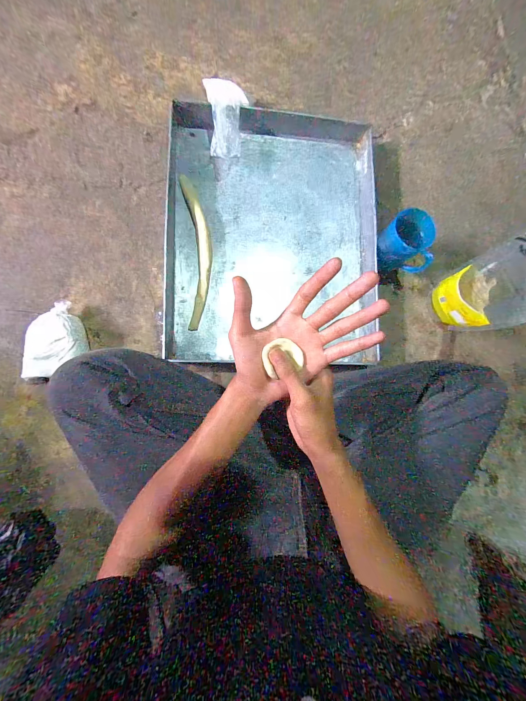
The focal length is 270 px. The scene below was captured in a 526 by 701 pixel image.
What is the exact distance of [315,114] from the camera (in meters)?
0.589

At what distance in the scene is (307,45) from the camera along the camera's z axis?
0.610m

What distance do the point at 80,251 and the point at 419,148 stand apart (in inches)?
30.50

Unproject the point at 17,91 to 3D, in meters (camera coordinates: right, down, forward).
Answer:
(-0.461, -0.487, 0.507)

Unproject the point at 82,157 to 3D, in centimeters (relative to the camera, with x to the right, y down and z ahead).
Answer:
(-35.2, -37.5, 52.5)

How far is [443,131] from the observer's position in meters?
0.628

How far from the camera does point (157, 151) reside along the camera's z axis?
551mm

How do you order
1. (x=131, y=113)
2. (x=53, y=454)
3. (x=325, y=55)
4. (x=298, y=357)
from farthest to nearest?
1. (x=325, y=55)
2. (x=131, y=113)
3. (x=53, y=454)
4. (x=298, y=357)

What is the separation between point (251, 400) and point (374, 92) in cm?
76.7

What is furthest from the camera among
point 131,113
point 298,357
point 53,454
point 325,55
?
point 325,55

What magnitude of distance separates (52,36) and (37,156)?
242mm

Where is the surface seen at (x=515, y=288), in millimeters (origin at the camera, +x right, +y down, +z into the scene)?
(431, -106, 460)

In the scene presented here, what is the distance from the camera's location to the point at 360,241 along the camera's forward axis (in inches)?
23.03

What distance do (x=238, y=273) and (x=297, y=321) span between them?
1.031 ft

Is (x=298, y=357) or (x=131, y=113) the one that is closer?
(x=298, y=357)

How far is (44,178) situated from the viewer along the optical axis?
511 mm

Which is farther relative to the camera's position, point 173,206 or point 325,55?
point 325,55

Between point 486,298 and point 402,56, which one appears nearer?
point 486,298

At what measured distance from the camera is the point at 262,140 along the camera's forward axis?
22.44 inches

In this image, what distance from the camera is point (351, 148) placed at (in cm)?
59.0

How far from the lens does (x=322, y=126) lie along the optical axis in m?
0.588

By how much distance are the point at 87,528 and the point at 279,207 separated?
0.721 metres

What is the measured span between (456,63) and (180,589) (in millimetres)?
1143
